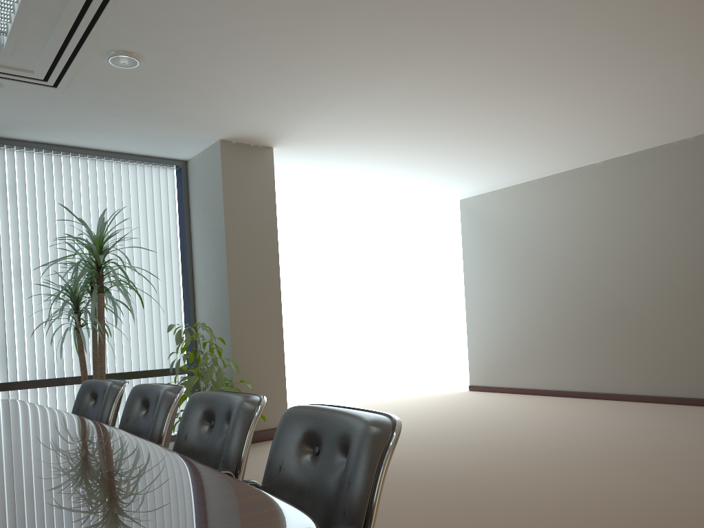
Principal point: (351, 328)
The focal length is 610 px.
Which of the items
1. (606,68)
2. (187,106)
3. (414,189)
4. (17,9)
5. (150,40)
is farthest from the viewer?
(414,189)

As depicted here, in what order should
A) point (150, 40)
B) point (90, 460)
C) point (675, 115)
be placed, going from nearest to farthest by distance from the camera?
point (90, 460), point (150, 40), point (675, 115)

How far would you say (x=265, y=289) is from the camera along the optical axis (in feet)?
20.5

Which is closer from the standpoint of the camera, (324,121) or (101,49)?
(101,49)

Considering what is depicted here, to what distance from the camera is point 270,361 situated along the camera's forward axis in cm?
626

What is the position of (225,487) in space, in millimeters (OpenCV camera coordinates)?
(-296, 374, 1424)

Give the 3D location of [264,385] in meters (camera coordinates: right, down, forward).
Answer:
(-0.90, 0.58, 6.21)

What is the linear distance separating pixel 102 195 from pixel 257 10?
3312mm

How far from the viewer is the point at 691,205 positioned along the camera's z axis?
686 centimetres

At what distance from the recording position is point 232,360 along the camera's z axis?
5.54m

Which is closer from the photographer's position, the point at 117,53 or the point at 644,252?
the point at 117,53

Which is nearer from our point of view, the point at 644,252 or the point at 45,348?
the point at 45,348

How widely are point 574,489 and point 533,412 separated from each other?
3269mm

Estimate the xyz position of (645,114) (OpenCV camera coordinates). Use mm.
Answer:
(2880, -2102, 5955)

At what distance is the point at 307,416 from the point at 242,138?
15.4 ft

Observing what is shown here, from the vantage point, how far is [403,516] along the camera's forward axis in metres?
3.51

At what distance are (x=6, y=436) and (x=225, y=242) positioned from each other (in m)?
3.80

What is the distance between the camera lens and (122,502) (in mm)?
1343

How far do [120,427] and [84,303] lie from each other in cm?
315

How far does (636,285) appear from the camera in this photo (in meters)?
7.41

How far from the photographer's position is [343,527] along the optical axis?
1.50 m

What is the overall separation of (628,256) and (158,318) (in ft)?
18.5

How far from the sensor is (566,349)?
8.22m
